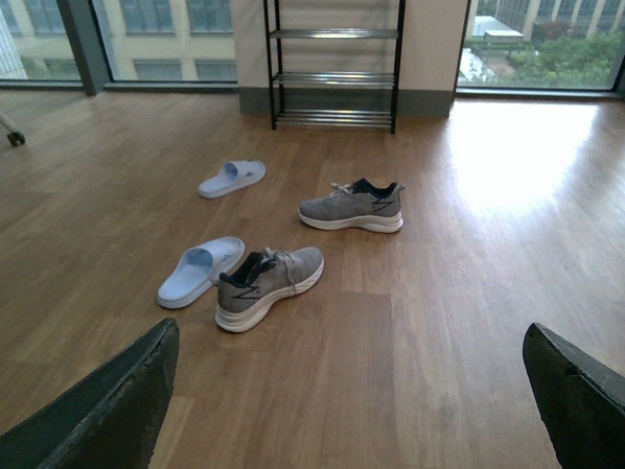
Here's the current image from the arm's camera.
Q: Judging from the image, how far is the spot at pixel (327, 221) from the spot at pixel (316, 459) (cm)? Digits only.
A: 60.9
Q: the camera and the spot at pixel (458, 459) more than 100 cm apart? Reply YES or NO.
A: NO
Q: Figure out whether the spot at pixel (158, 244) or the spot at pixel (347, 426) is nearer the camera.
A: spot at pixel (347, 426)
